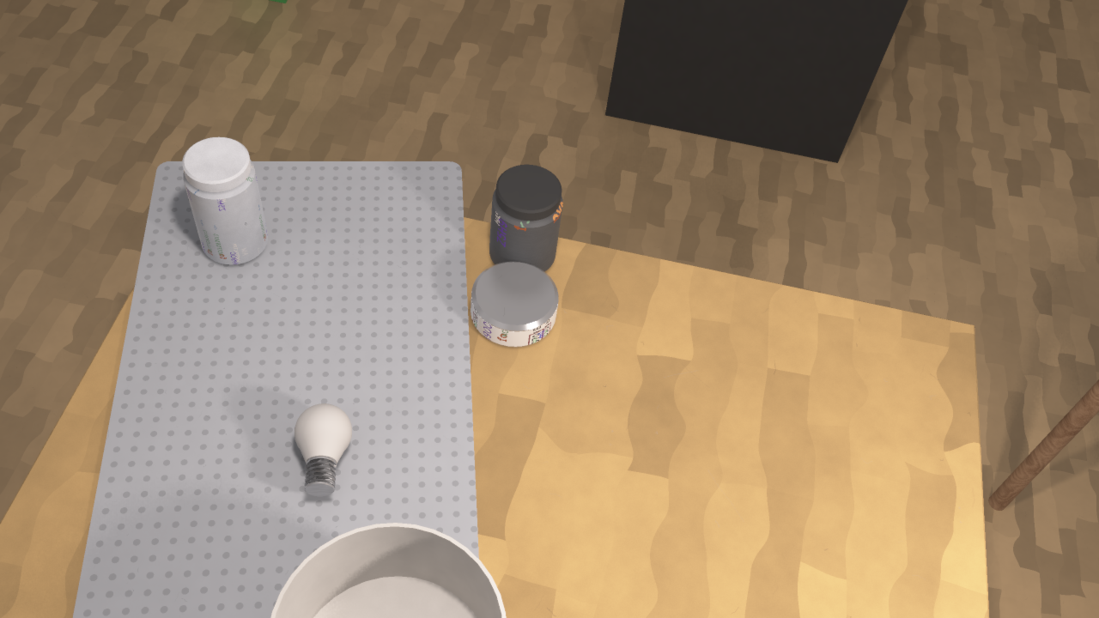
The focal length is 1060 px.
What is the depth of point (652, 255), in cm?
195.2
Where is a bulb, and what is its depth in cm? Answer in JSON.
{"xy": [322, 445], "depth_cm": 90.3}
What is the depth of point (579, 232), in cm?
197.0
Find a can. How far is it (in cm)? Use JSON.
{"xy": [513, 304], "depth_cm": 102.0}
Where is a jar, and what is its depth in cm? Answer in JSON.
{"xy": [225, 200], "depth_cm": 97.9}
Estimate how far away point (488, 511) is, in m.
0.93
